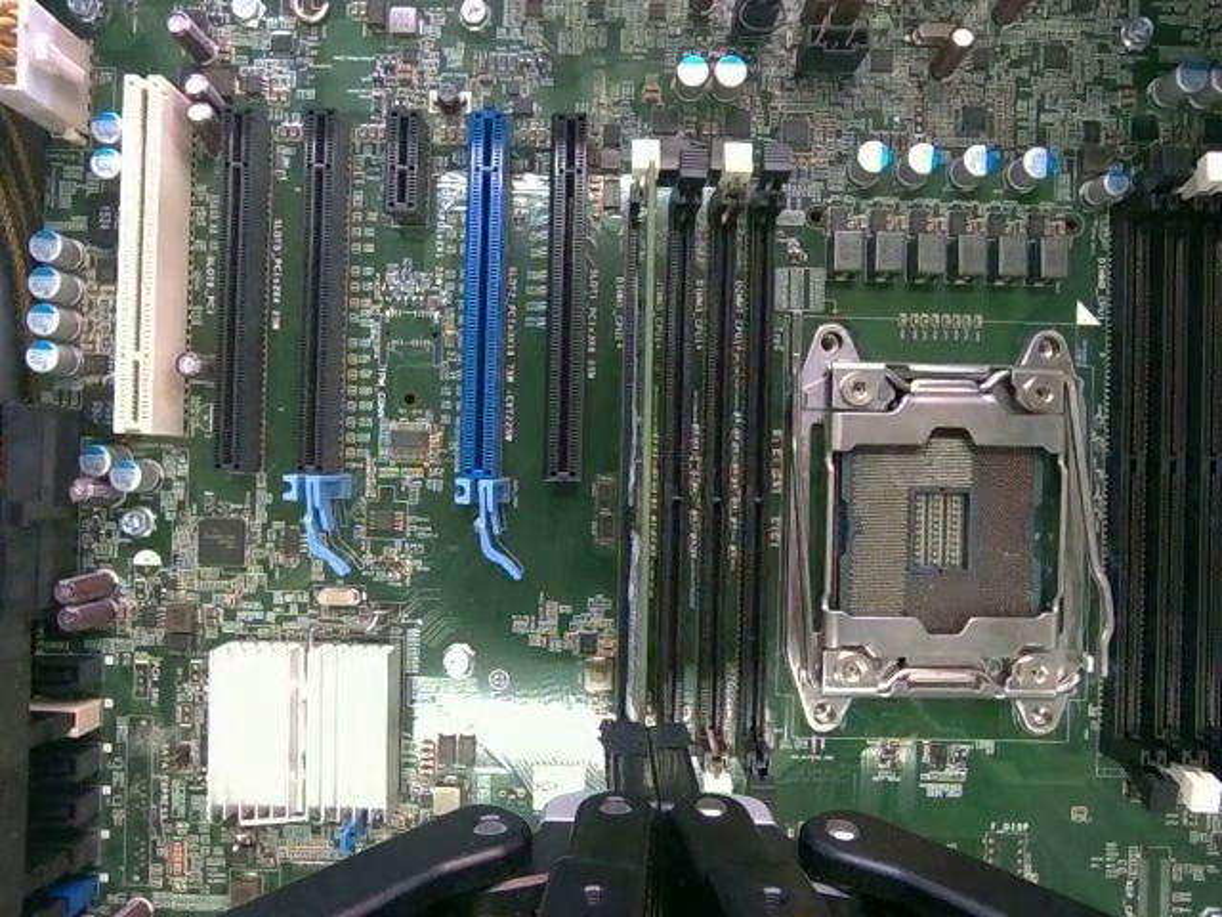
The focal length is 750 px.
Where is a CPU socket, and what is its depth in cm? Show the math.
Pixel: (944, 545)
Edges: (942, 696), (948, 366)
Span in pixels = √((948 − 942)² + (696 − 366)²) = 330 px
Real span ≈ 8.3 cm
Depth = focal length × real span / span in pixels = 750 × 8.3 / 330 = 18.9 cm
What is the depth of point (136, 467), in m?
0.185
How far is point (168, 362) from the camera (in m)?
0.184
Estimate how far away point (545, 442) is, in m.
0.191
